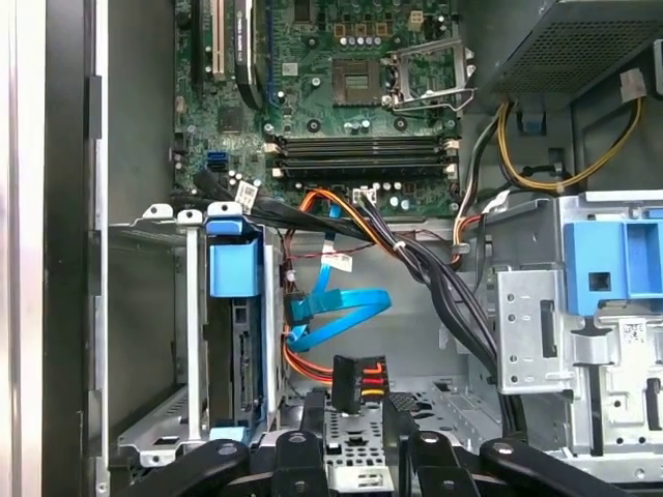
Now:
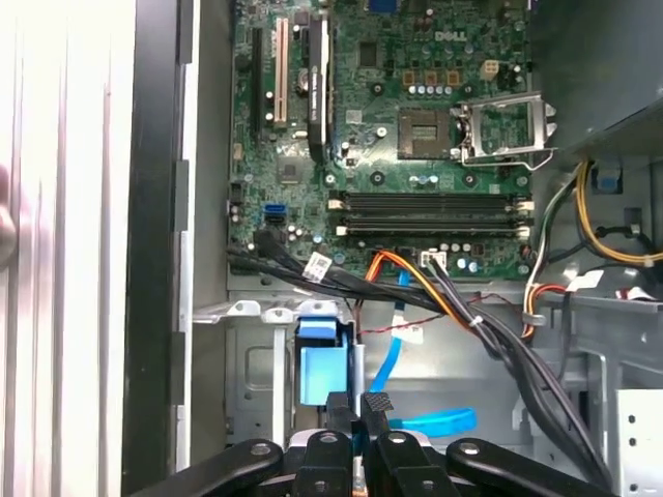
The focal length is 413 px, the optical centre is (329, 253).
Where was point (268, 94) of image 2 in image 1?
[207, 48]
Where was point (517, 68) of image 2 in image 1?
[441, 18]
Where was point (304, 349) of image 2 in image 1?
[212, 247]
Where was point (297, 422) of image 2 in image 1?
[212, 317]
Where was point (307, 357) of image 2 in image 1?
[215, 253]
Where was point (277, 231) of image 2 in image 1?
[217, 175]
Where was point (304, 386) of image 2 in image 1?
[214, 280]
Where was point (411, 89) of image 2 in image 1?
[343, 41]
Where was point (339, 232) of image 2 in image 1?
[275, 173]
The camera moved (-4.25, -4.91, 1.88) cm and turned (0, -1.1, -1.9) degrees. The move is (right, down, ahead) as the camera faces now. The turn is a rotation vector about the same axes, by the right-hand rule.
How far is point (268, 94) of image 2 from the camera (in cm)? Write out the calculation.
In image 1: (207, 48)
Lens distortion: small
Corrected for the turn = (207, 48) rotated by (0, 1.1, 1.9) degrees = (222, 45)
Parallax in y = 45 - 94 = -49 px
Pixels from centre = 45 - 253 = -208 px
Depth = (focal length · move down - pixels from centre · move ahead) / parallax = (413 · (-4.91) - (-208) · 1.88) / (-49) = (-2027.83 - (-391.04)) / (-49) = -1636.79 / (-49) = 33.4 cm
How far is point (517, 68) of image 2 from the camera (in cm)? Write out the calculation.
In image 1: (441, 18)
Lens distortion: small
Corrected for the turn = (441, 18) rotated by (0, 1.1, 1.9) degrees = (457, 21)
Parallax in x = 457 - 517 = -60 px
Pixels from centre = 457 - 329 = 128 px
Depth = (focal length · move right - pixels from centre · move ahead) / parallax = (413 · (-4.25) - 128 · 1.88) / (-60) = (-1755.25 - 240.64) / (-60) = -1995.89 / (-60) = 33.3 cm
